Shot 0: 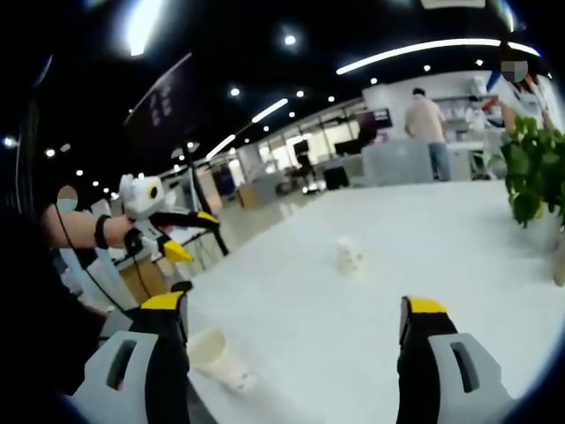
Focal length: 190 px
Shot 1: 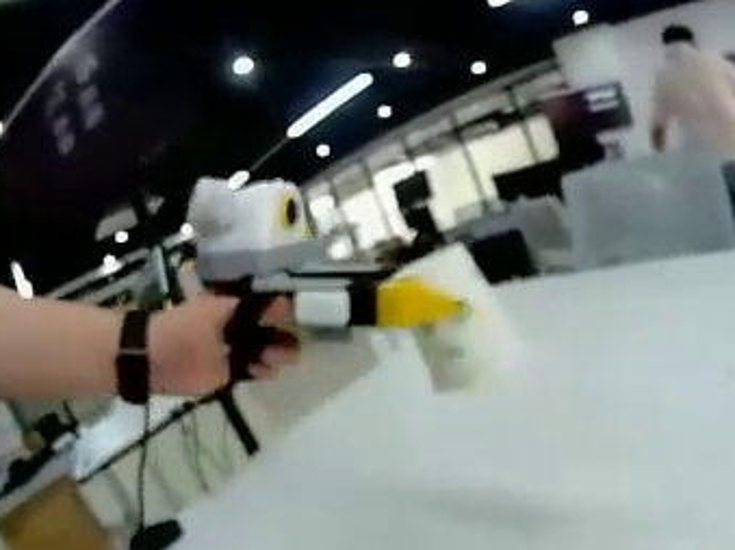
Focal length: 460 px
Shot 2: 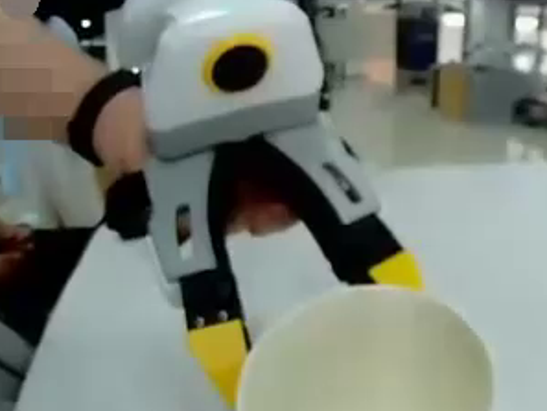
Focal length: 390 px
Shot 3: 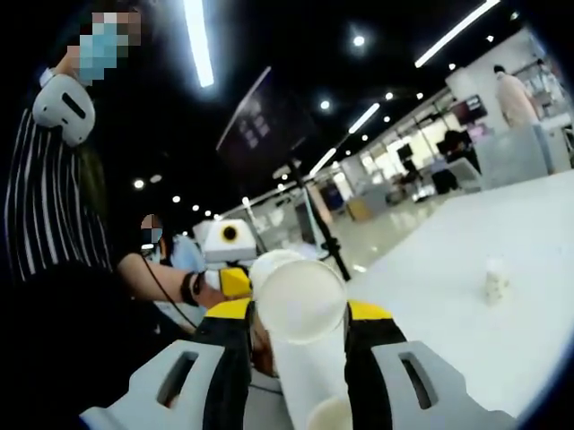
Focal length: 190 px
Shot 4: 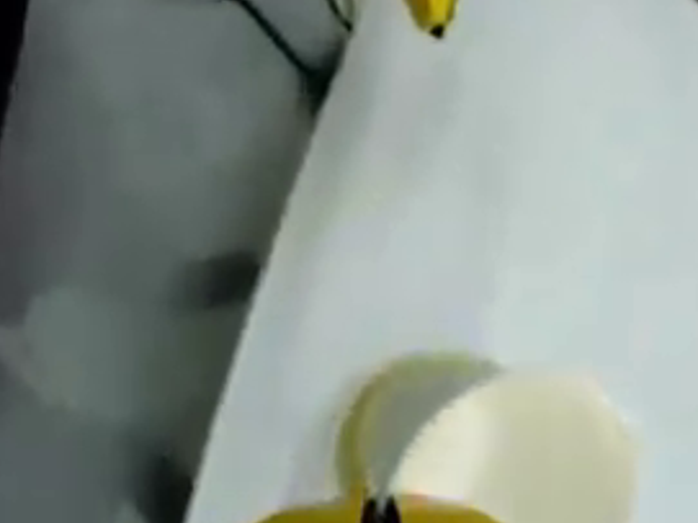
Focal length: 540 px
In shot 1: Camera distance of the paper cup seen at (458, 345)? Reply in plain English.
The depth is 28.4 centimetres.

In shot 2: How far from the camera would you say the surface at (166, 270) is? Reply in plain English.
Maybe 15.4 centimetres.

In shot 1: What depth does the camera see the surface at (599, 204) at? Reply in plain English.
Close to 108.5 centimetres.

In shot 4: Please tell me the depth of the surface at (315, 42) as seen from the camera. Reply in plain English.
Depth: 31.3 centimetres.

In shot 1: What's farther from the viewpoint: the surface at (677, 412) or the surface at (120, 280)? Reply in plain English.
The surface at (120, 280) is deeper.

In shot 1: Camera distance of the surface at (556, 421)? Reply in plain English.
The depth is 48.2 centimetres.

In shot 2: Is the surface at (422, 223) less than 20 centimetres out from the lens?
no

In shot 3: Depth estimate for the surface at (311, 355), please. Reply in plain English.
Roughly 37.8 centimetres from the viewpoint.

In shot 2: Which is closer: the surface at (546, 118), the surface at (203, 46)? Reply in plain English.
The surface at (203, 46) is nearer.

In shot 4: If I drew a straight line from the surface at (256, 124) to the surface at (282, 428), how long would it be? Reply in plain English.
16.1 centimetres

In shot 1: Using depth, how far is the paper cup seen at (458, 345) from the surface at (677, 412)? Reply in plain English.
Roughly 29.8 centimetres.

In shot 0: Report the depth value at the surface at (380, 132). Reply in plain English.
It's roughly 259.5 centimetres from the lens.

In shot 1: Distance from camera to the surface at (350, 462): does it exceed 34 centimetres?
yes

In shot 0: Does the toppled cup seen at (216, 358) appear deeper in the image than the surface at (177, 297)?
yes

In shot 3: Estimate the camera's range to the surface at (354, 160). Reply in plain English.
About 510.5 centimetres from the camera.

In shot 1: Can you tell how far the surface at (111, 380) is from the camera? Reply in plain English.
29.1 centimetres from the camera.

